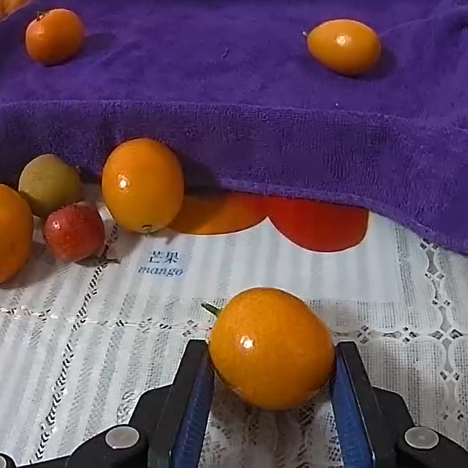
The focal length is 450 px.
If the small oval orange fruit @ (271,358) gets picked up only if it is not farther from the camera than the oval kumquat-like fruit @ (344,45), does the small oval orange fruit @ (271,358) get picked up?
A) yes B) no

A) yes

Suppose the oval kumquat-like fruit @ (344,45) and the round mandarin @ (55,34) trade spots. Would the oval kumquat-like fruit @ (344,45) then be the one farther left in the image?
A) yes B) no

A) yes

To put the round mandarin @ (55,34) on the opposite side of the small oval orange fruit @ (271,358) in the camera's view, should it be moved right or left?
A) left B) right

B) right

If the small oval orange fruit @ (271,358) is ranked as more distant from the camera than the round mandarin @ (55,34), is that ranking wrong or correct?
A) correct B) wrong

B) wrong

